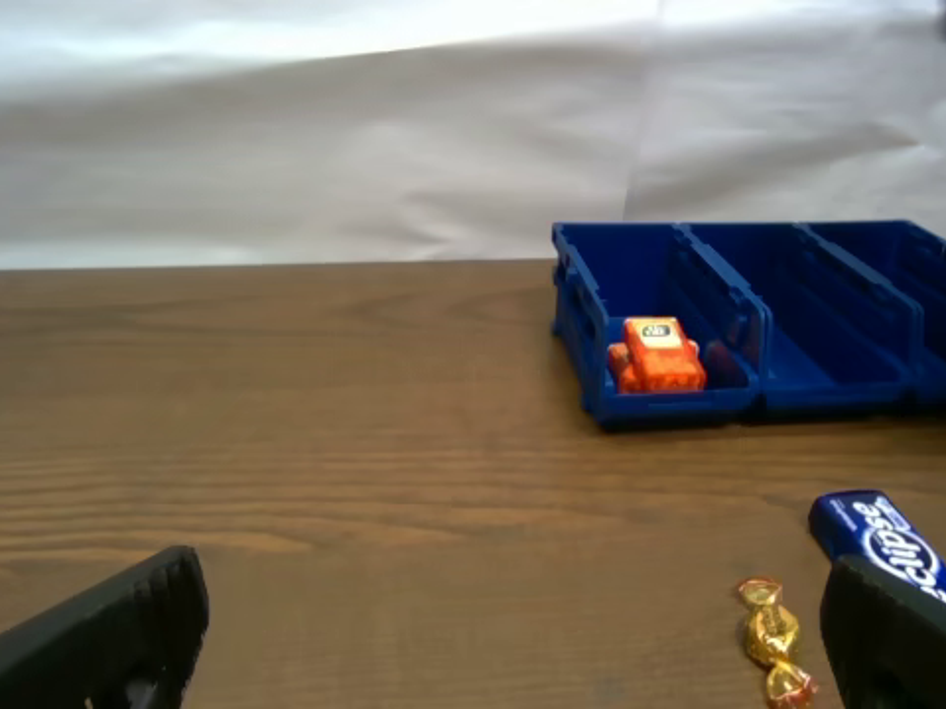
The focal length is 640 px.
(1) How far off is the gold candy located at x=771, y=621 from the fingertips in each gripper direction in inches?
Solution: Right by 4.3 in, down by 5.9 in, forward by 5.1 in
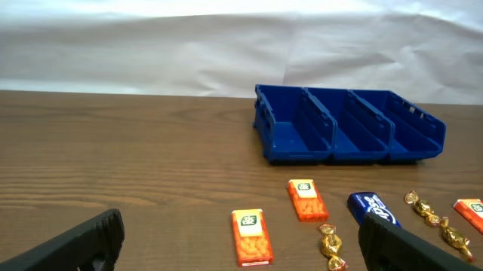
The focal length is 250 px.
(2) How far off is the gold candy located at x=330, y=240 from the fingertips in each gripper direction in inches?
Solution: Right by 3.9 in, down by 6.1 in, forward by 5.1 in
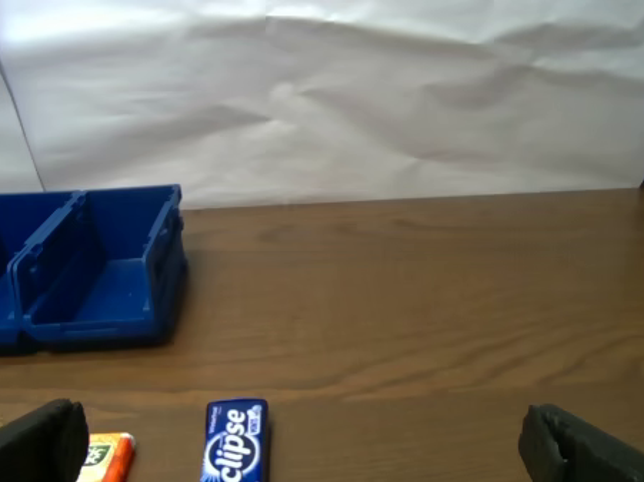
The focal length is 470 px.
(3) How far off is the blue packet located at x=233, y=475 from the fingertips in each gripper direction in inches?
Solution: Left by 1.7 in, down by 5.8 in, forward by 3.6 in
